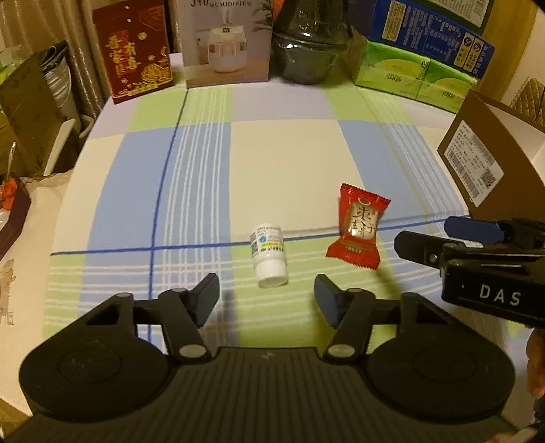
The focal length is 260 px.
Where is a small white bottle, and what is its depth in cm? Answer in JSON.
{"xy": [268, 256], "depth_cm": 18.9}
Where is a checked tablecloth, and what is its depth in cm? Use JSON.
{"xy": [290, 150], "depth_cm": 28.2}
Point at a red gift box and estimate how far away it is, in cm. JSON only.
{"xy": [136, 47], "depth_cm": 25.9}
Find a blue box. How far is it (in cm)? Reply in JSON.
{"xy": [429, 30], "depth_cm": 26.7}
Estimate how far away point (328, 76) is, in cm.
39.4
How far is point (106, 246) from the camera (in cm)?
20.4
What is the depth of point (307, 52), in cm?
30.6
